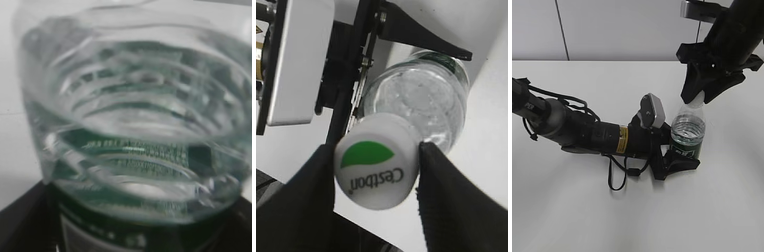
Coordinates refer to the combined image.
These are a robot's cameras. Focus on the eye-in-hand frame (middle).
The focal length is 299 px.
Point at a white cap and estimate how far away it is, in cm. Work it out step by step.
Position in the image: (376, 167)
Opposite edges: (373, 209), (378, 113)
Span in pixels = √((378 − 373)² + (209 − 113)²) = 96 px
True span ≈ 3.6 cm
Depth = focal length × true span ÷ span in pixels = 299 × 3.6 ÷ 96 = 11.2 cm
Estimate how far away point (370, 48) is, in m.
0.212
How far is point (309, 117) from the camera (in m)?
0.157
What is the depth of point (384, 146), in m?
0.105
